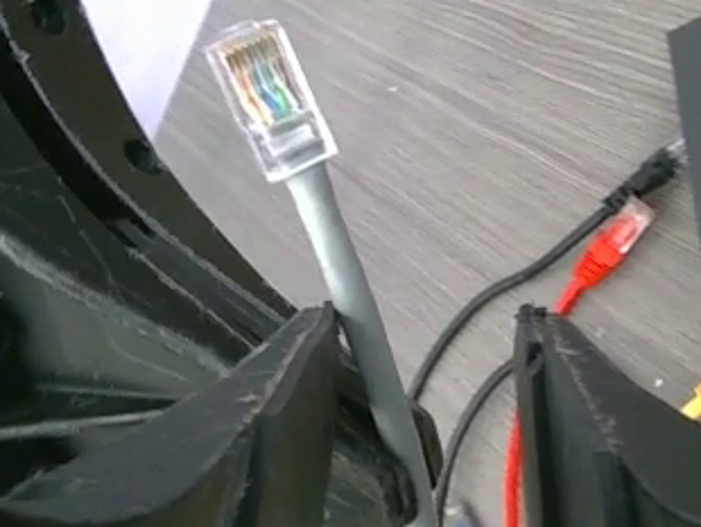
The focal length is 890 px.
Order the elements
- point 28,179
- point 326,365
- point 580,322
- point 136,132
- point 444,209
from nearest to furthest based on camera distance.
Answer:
point 326,365, point 28,179, point 136,132, point 580,322, point 444,209

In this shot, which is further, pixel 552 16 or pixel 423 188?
pixel 423 188

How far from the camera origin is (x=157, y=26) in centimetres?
76.5

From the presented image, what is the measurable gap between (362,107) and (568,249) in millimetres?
190

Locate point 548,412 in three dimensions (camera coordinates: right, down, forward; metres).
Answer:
(0.026, 0.020, 0.116)

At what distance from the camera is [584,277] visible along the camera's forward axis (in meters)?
0.35

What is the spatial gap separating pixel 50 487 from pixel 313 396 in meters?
0.05

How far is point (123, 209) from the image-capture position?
16.5 centimetres

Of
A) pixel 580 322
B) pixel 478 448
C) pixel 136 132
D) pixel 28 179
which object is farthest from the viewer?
pixel 478 448

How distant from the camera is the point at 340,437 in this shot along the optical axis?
147mm

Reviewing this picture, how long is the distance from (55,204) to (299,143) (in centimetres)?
5.1

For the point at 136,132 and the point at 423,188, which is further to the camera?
the point at 423,188

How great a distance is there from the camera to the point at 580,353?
0.12m

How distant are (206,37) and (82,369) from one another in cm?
56.2

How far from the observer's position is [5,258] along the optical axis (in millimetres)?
164

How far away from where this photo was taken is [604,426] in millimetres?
92

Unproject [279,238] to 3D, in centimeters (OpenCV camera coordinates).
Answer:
(-4.3, -1.6, 55.4)

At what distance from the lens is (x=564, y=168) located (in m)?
0.39

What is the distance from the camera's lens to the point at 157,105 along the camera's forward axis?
79.4 cm

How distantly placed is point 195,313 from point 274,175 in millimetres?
35

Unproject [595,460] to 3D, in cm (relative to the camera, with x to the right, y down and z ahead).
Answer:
(2.3, 1.9, 8.3)

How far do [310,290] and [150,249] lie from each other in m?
0.36
